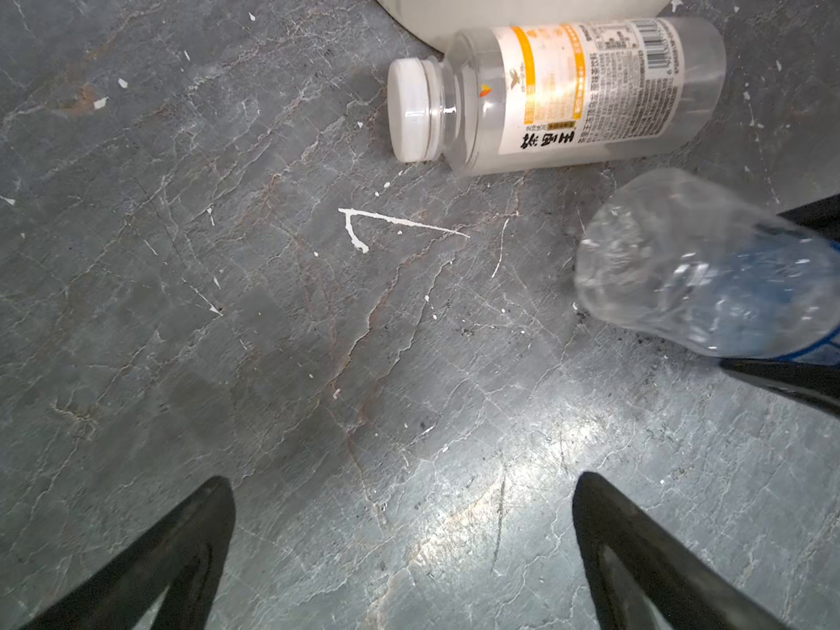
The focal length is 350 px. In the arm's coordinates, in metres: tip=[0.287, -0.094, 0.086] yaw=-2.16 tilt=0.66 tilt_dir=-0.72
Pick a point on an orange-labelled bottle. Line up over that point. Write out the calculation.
Orange-labelled bottle: pixel (556, 92)
Spot straight below the gripper: (386, 443)
Error right in the image ≈ 0.066 m
Error up in the image ≈ 0.135 m
Image right, in the arm's axes = (cos(yaw), sin(yaw)) = (cos(-2.16), sin(-2.16)) = (-0.556, -0.831)
Image up, in the arm's axes = (-sin(yaw), cos(yaw)) = (0.831, -0.556)
Move = error right * image right + error up * image up = 0.066 * (-0.556, -0.831) + 0.135 * (0.831, -0.556) = (0.075, -0.130) m
Target = tip + move = (0.287, -0.094) + (0.075, -0.130) = (0.362, -0.224) m
Length of the move = sqrt(0.075^2 + (-0.130)^2) = 0.150 m
Already lined up (within 0.02 m)? 0.150 >= 0.02, so no
